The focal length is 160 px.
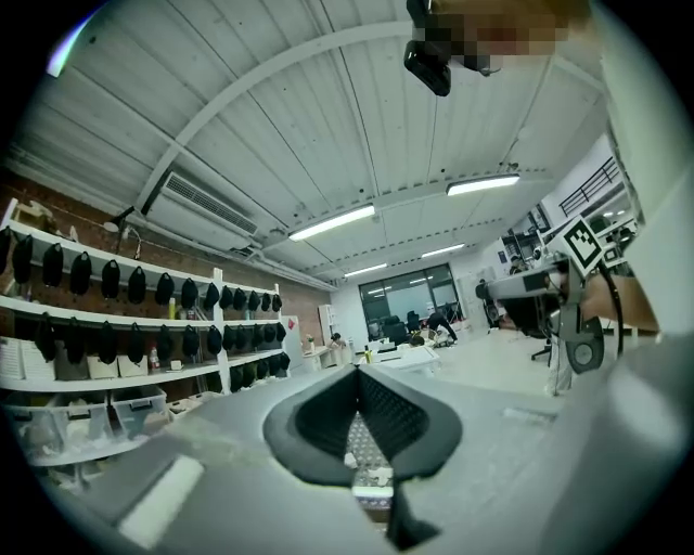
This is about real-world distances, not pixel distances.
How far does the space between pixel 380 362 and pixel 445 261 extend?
429.2 cm

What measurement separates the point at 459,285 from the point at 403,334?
2.731m

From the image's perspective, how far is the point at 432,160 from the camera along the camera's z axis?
1593 mm

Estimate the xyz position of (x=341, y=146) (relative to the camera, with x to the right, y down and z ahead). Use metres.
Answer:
(-0.098, -1.355, 1.330)

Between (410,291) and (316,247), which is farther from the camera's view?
(410,291)

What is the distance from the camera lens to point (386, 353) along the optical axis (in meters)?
1.522

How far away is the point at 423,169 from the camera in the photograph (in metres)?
1.722

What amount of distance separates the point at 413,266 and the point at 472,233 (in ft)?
6.153

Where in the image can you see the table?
[361,438]

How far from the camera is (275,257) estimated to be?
3294mm

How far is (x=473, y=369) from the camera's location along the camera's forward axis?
210.2cm

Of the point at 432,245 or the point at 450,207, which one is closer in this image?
the point at 450,207

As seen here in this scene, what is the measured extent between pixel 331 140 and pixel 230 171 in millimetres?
1060

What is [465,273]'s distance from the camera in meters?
4.398

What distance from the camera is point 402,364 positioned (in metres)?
1.299

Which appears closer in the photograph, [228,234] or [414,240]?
[228,234]

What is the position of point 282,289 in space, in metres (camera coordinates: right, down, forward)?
(-1.492, 0.119, 3.417)

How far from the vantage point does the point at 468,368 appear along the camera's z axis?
2.211 metres
